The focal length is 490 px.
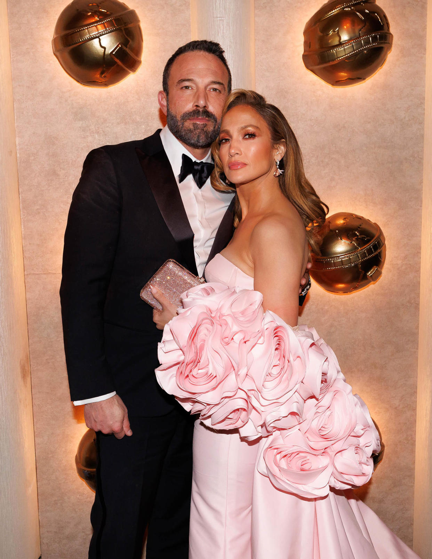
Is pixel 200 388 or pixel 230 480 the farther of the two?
pixel 230 480

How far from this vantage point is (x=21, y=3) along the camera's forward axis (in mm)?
2482

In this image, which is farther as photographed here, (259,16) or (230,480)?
(259,16)

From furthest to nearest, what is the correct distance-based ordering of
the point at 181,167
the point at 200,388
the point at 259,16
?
the point at 259,16 > the point at 181,167 > the point at 200,388

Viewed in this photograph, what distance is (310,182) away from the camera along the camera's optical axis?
2746mm

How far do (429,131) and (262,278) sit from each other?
1620mm

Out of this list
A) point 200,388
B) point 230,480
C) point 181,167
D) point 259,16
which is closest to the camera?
point 200,388

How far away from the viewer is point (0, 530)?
7.09 ft

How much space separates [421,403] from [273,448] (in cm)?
164

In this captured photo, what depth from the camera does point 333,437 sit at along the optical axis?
5.18ft

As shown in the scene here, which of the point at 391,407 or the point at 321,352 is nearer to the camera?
the point at 321,352

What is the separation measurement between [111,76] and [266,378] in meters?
1.71

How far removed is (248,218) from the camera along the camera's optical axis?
2.05m

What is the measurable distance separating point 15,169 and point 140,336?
1180mm

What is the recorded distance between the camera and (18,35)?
249 cm

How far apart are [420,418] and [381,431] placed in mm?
239

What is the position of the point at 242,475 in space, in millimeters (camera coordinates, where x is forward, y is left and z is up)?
(1752, -93, -697)

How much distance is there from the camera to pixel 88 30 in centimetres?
223

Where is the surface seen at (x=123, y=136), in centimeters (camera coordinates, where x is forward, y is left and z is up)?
(263, 49, 76)

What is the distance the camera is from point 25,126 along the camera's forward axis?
2.55 m

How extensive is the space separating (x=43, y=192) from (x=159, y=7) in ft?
3.76

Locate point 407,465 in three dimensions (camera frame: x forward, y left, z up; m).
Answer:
(2.98, -1.15, -1.12)

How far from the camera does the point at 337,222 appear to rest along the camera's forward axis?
2.50 m
